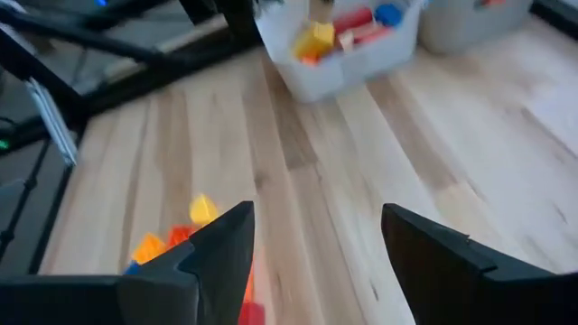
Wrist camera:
- Once the picture is given a quarter turn to the left, is the orange block at x=151, y=247 positioned higher or lower than the red block at x=249, y=311?
= lower
- Suppose I flip the picture like a mirror. Where does the orange block at x=151, y=247 land relative to the red block at x=249, y=311: left or right?
= right
